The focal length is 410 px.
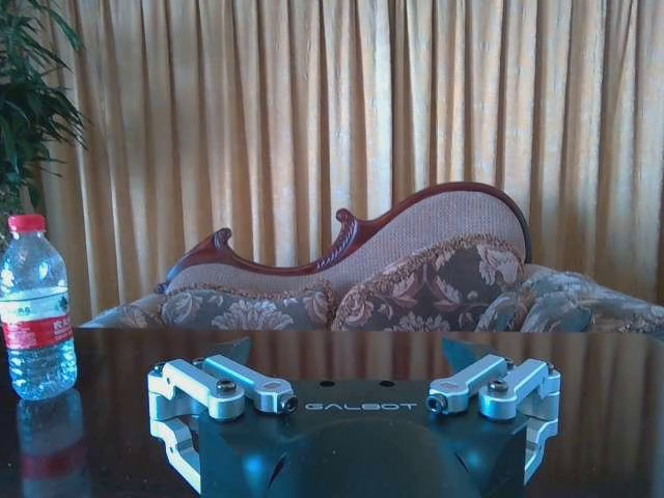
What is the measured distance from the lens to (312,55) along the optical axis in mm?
2236

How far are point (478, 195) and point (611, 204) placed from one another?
3.413 ft

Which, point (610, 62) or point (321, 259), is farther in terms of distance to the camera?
point (610, 62)

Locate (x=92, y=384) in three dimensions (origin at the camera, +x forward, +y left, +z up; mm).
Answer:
(487, 285, -160)

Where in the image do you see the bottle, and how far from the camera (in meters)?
(36, 311), 0.438 meters

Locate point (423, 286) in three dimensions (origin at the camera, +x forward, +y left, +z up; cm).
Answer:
(152.9, -35.9, -13.1)

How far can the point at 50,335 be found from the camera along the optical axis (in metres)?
0.45

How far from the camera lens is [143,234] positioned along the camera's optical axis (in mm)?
2477

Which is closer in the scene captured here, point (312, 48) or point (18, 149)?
point (18, 149)

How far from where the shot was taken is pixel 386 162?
222.6cm

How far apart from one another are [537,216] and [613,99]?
0.72m

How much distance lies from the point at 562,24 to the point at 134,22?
235.7cm

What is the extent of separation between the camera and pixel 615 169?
7.205 feet

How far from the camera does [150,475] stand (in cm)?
32.5

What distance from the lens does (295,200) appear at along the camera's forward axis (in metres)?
2.34

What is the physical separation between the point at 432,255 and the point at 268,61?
4.912 ft

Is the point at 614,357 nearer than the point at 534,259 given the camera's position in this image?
Yes

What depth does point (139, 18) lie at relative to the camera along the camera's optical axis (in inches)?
90.12
